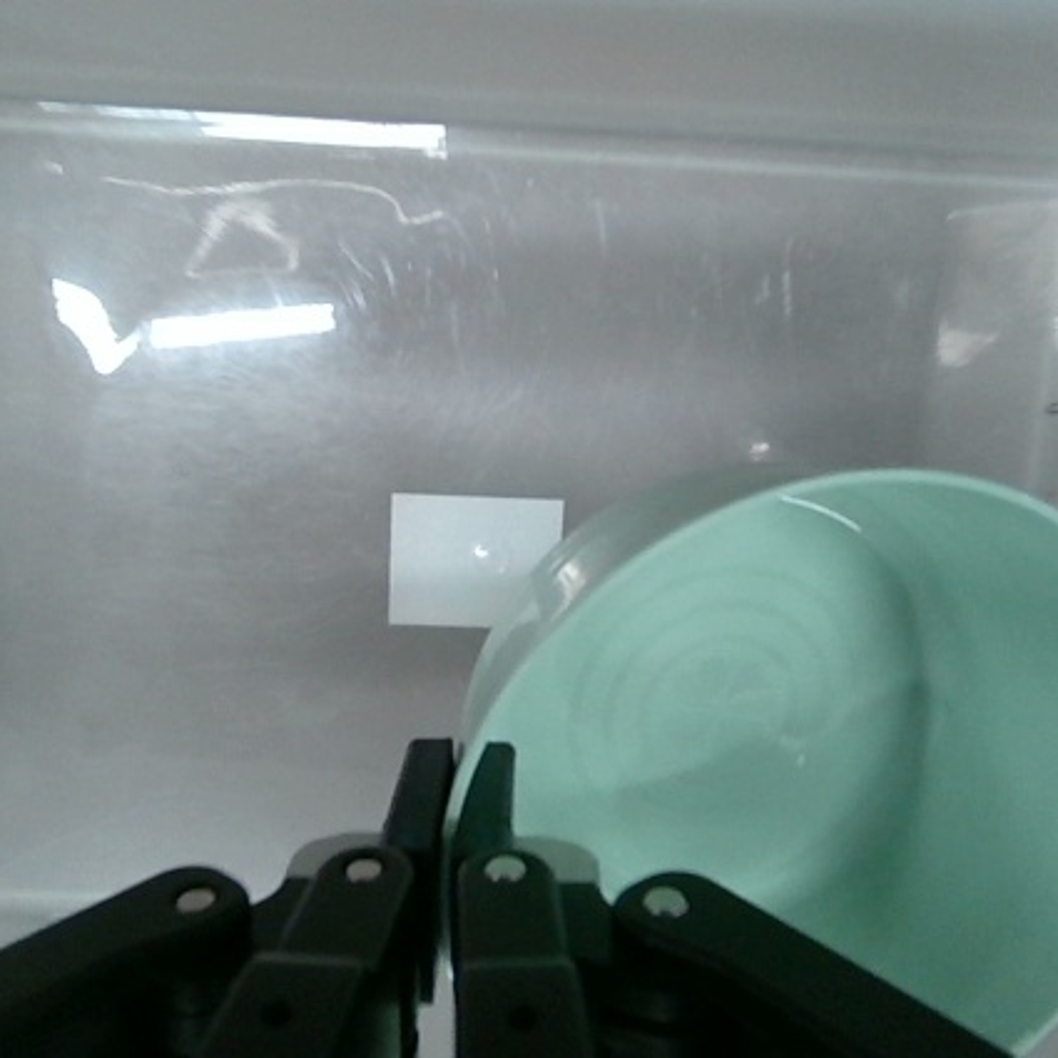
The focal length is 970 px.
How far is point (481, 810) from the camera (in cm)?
13.7
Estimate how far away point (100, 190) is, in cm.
23.4
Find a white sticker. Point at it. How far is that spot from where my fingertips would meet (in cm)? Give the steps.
Where the fingertips would meet: pixel (457, 836), depth ≈ 16.4 cm
White sticker: pixel (456, 558), depth ≈ 25.3 cm
Forward = object depth - fingertip depth = 25.3 - 16.4 = 8.9 cm
Right of the fingertips ≈ -0.6 cm
Down from the fingertips ≈ -3.9 cm
Distance = √(forward² + right² + down²) = √(8.9² + (-0.6)² + (-3.9)²) = 9.7 cm
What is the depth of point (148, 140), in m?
0.232
